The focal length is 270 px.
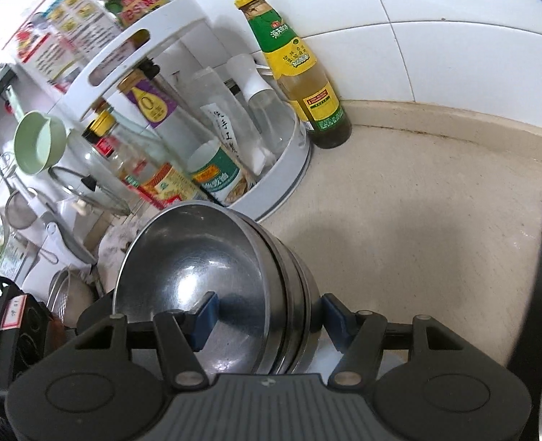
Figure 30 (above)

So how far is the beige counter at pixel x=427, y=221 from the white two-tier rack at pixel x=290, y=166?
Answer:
Taking depth into account, the beige counter at pixel x=427, y=221 and the white two-tier rack at pixel x=290, y=166 are 20.0 cm apart.
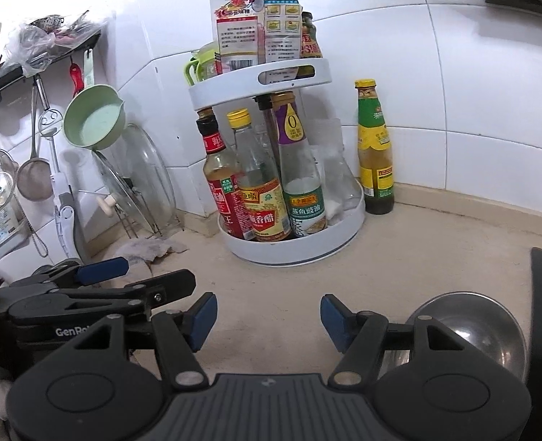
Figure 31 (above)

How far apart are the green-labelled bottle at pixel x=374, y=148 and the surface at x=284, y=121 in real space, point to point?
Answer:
A string stretched from the green-labelled bottle at pixel x=374, y=148 to the surface at x=284, y=121 would measure 19.3 cm.
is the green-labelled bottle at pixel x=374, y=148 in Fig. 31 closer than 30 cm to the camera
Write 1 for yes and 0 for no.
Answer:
0
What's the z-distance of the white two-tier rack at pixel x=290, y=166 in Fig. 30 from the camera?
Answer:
Along the camera's viewing axis, the white two-tier rack at pixel x=290, y=166 in Fig. 30 is 37.8 cm out.
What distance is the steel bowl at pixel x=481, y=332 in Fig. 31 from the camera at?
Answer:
The distance from the camera to the steel bowl at pixel x=481, y=332 in Fig. 31 is 15.0 cm.
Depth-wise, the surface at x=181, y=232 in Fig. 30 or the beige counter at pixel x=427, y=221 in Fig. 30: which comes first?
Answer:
Checking the surface at x=181, y=232 in Fig. 30 against the beige counter at pixel x=427, y=221 in Fig. 30, the one with less depth is the surface at x=181, y=232 in Fig. 30.
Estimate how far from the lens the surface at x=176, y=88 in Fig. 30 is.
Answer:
From the lens, the surface at x=176, y=88 in Fig. 30 is about 35.8 cm away.
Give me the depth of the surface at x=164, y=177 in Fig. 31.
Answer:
From the lens, the surface at x=164, y=177 in Fig. 31 is about 55.7 cm away.
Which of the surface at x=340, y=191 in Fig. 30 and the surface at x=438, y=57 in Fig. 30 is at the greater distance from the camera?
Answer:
Between the surface at x=438, y=57 in Fig. 30 and the surface at x=340, y=191 in Fig. 30, the one that lies farther from the camera is the surface at x=340, y=191 in Fig. 30.
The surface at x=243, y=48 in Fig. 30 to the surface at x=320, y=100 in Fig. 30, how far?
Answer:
A straight line from the surface at x=243, y=48 in Fig. 30 to the surface at x=320, y=100 in Fig. 30 would be 20.7 cm long.
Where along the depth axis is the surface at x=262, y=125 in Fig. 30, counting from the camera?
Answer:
Measured from the camera, the surface at x=262, y=125 in Fig. 30 is 41.0 cm away.
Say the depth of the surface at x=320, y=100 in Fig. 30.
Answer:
The range from the camera to the surface at x=320, y=100 in Fig. 30 is 35.1 cm.
